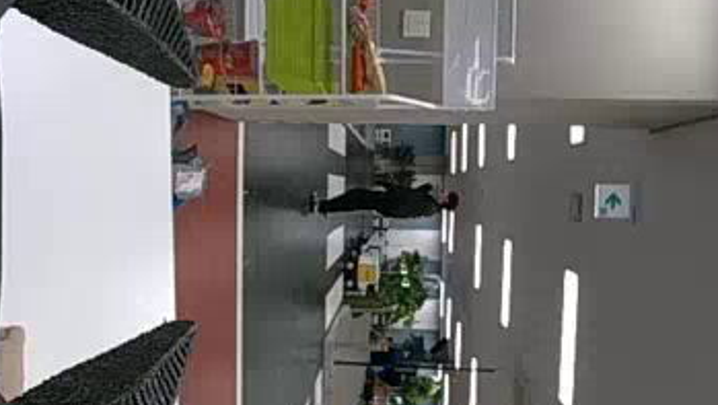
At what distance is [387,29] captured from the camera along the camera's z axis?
2.139 metres

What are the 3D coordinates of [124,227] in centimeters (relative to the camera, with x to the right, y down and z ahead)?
(-26.3, 2.8, 50.8)

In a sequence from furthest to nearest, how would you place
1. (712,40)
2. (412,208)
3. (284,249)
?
(412,208)
(284,249)
(712,40)

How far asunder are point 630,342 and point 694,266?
2.984 feet

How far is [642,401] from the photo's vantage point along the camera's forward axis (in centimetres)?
284.3

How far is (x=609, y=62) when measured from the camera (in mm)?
2026

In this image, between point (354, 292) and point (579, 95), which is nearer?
point (579, 95)

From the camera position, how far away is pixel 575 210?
13.097 ft

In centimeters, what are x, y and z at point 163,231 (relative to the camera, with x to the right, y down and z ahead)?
(-25.1, 3.7, 58.0)

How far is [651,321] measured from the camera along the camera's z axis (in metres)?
2.778

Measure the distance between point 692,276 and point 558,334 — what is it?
2.297 meters

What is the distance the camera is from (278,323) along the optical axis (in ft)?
14.505

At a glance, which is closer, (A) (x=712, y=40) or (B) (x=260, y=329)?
(A) (x=712, y=40)

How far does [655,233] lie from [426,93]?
5.993 feet

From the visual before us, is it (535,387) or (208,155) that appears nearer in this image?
(208,155)

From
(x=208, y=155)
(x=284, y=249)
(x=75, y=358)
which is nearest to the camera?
(x=75, y=358)

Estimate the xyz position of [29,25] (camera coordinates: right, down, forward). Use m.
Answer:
(-0.274, -0.148, 0.378)

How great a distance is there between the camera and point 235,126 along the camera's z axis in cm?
320.6

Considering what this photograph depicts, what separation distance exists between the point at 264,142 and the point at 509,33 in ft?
8.199

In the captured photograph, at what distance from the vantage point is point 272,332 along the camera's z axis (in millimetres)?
4219

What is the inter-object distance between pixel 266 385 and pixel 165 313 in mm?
3834

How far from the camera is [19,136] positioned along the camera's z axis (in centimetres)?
37.4

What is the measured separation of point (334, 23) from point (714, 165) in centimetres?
209.1
